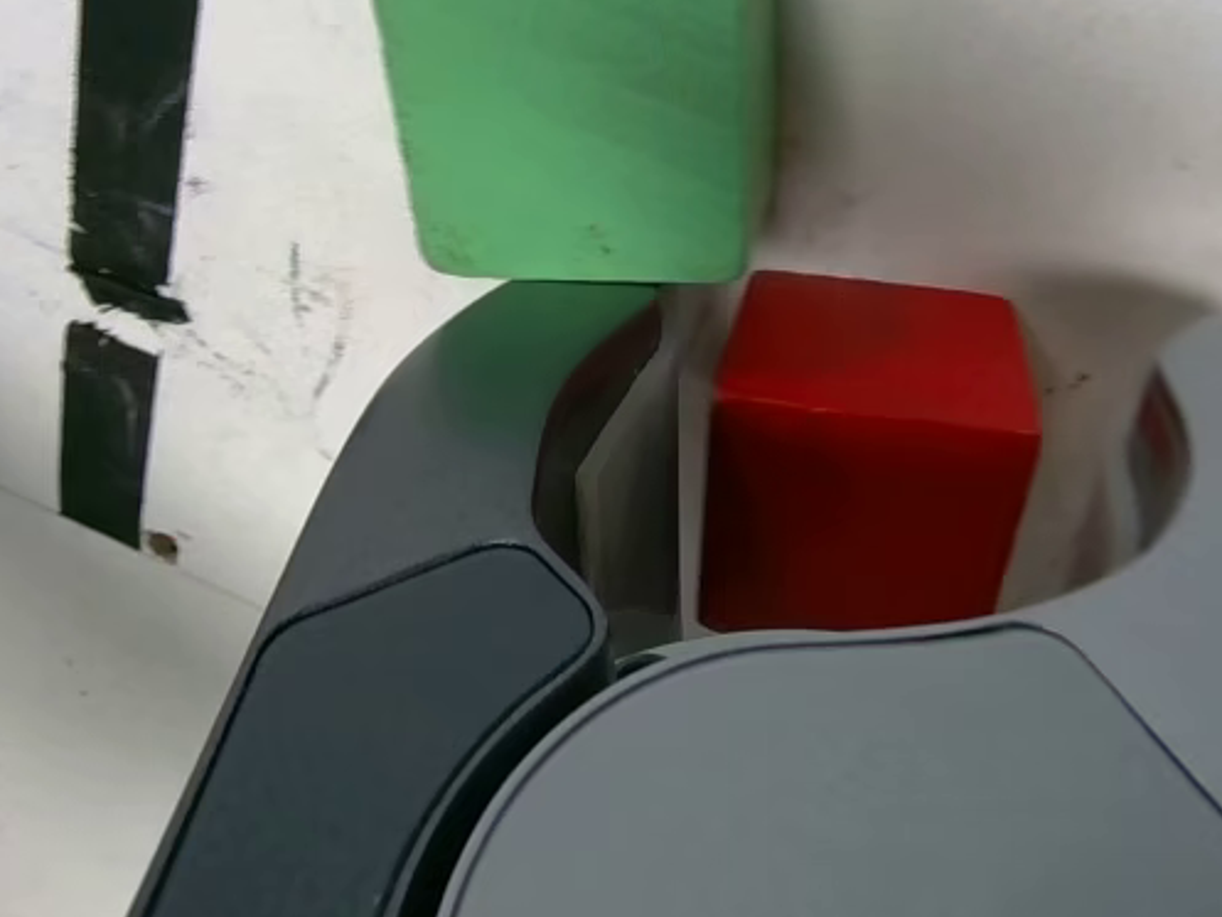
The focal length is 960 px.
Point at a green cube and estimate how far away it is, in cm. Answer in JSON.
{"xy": [581, 40], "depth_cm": 9.4}
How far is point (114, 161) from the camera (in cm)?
16.1
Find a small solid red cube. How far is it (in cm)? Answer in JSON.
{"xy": [876, 404], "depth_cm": 11.0}
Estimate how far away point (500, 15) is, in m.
0.09
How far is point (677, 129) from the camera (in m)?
0.10
